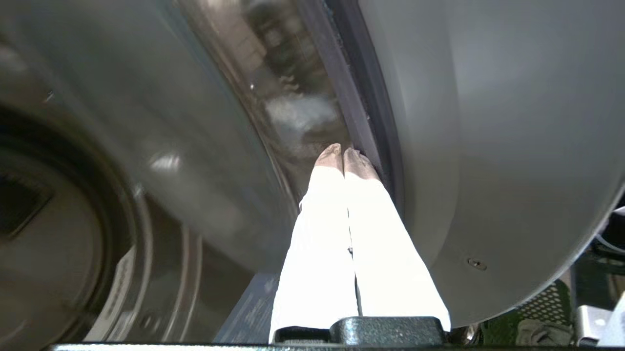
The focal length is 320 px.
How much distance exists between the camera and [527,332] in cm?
136.3
